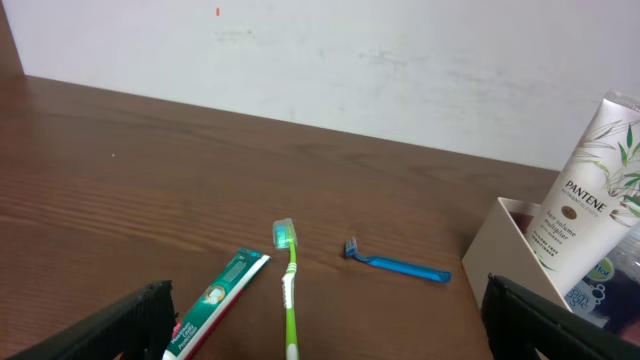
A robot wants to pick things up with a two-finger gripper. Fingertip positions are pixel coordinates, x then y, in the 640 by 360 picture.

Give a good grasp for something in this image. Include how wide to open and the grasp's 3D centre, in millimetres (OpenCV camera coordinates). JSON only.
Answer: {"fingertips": [[406, 289], [407, 256]], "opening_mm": 47, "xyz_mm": [87, 94, 336]}

